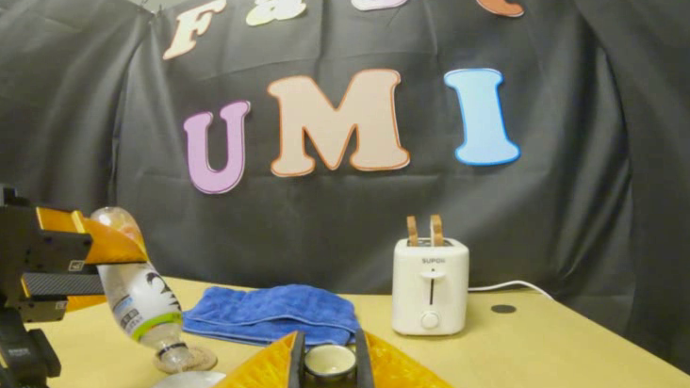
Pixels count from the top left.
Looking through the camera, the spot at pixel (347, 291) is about 78 cm away.
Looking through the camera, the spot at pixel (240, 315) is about 48 cm away.
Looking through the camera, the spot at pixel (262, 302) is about 50 cm away.
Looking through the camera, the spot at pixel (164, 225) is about 93 cm away.
